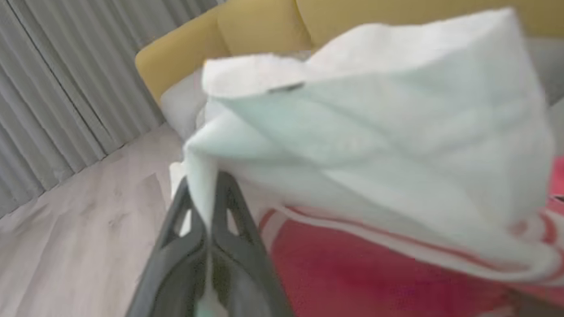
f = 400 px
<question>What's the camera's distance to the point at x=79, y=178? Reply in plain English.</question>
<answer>The point at x=79, y=178 has a depth from the camera of 302.2cm.</answer>
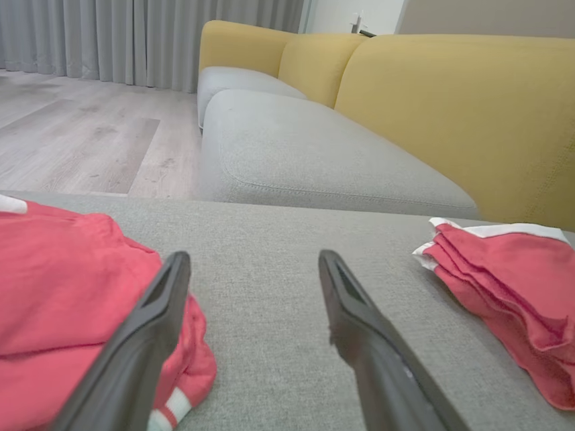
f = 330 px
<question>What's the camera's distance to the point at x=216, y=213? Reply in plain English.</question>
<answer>The point at x=216, y=213 has a depth from the camera of 34.5cm.</answer>
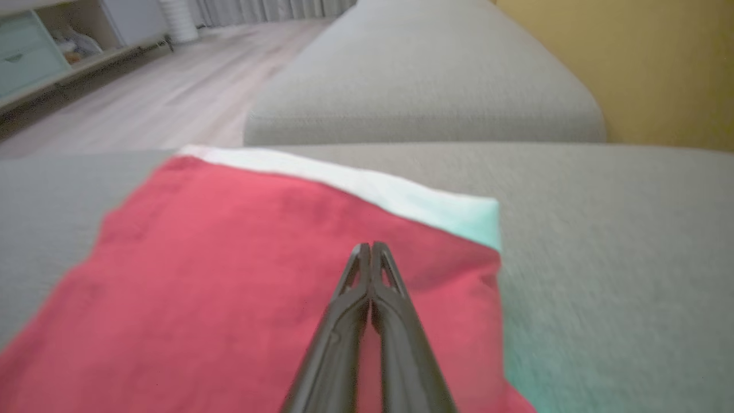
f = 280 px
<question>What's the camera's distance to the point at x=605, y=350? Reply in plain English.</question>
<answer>The point at x=605, y=350 has a depth from the camera of 11.1cm.</answer>
